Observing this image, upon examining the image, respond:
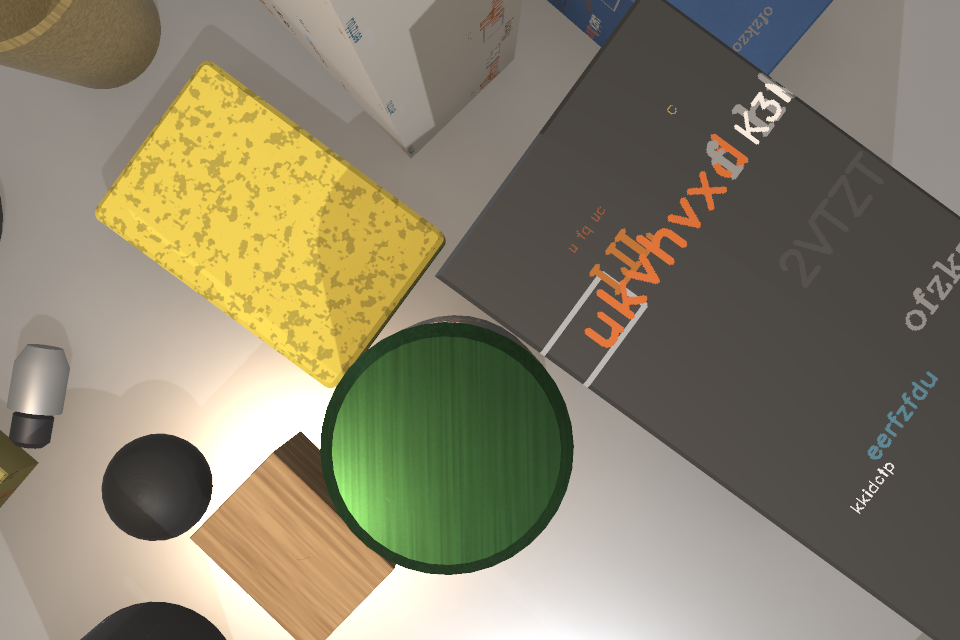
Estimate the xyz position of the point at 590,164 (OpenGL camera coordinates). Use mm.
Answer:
(20, 28, -183)

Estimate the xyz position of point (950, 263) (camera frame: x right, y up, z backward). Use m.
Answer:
(0.083, 0.010, -0.183)

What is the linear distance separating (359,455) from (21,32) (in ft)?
0.703

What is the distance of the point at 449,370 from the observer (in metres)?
0.297

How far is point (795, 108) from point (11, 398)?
31.8 cm

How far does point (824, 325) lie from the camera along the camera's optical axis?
18.4 centimetres

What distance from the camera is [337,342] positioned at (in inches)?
15.05

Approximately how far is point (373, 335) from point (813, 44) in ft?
0.673

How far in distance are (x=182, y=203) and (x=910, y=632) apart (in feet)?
1.073

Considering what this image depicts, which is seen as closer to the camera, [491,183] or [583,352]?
[583,352]

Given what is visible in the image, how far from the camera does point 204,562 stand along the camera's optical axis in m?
0.409

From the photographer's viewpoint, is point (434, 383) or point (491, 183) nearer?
point (434, 383)

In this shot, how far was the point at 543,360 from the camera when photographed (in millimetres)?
407

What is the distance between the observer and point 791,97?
183 mm

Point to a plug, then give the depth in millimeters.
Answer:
(37, 394), 388 millimeters

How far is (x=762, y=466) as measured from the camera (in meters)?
0.184

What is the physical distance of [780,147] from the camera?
18.3 cm

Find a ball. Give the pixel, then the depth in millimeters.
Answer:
(157,487), 369 millimeters
